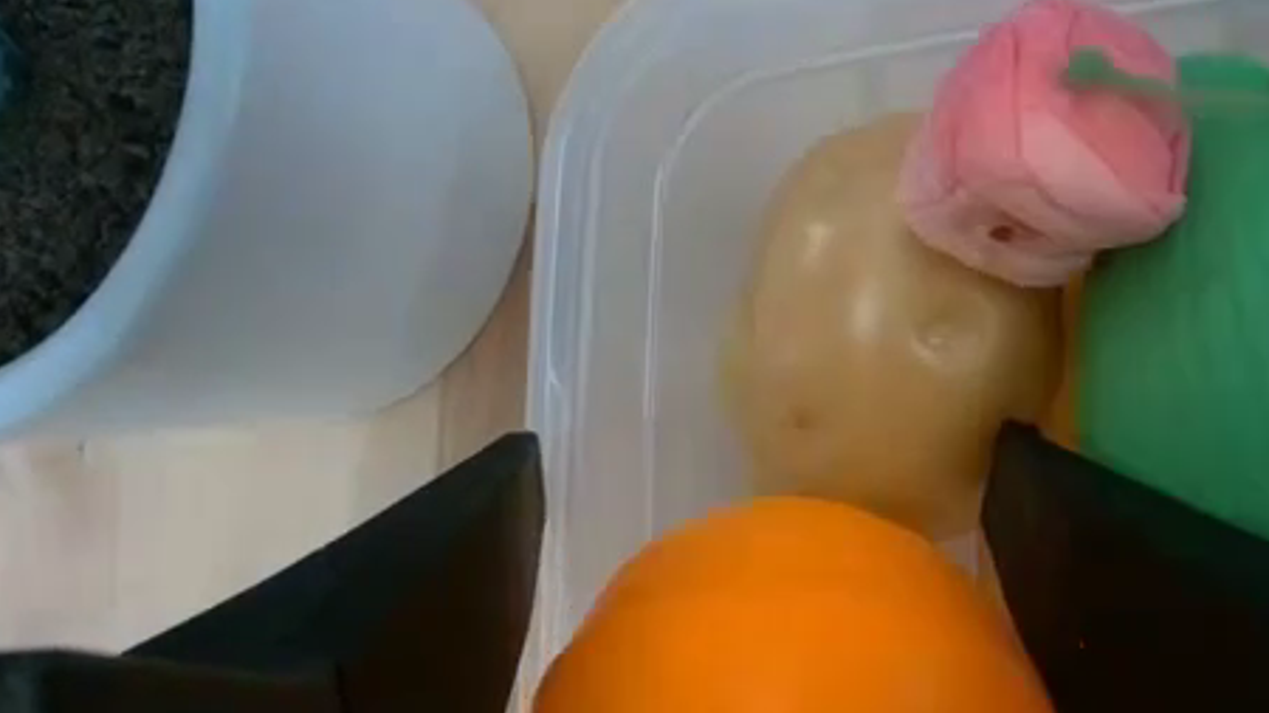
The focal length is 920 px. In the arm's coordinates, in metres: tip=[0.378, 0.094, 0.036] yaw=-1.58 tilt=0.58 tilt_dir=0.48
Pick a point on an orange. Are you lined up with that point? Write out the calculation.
Orange: pixel (791, 655)
Where the gripper would land: (761, 473)
Offset right in the image ≈ 0.009 m
Offset up in the image ≈ -0.014 m
Image right, in the arm's axes = (cos(yaw), sin(yaw)) = (cos(-1.58), sin(-1.58)) = (-0.009, -1.000)
Image up, in the arm's axes = (-sin(yaw), cos(yaw)) = (1.000, -0.009)
Move = offset right × image right + offset up × image up = 0.009 × (-0.009, -1.000) + (-0.014) × (1.000, -0.009) = (-0.014, -0.009) m
Target = tip + move = (0.378, 0.094) + (-0.014, -0.009) = (0.364, 0.085) m
Distance to move = √((-0.014)² + (-0.009)²) = 0.017 m
Lined up (within 0.02 m)? 0.017 < 0.02, so yes
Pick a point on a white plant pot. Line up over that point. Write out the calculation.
White plant pot: pixel (187, 167)
Where the gripper would land: (761, 473)
Offset right in the image ≈ -0.054 m
Offset up in the image ≈ 0.034 m
Image right, in the arm's axes = (cos(yaw), sin(yaw)) = (cos(-1.58), sin(-1.58)) = (-0.009, -1.000)
Image up, in the arm's axes = (-sin(yaw), cos(yaw)) = (1.000, -0.009)
Move = offset right × image right + offset up × image up = -0.054 × (-0.009, -1.000) + 0.034 × (1.000, -0.009) = (0.034, 0.054) m
Target = tip + move = (0.378, 0.094) + (0.034, 0.054) = (0.412, 0.148) m
Distance to move = √(0.034² + 0.054²) = 0.064 m
Lined up before moving (within 0.02 m)? 0.064 ≥ 0.02, so no
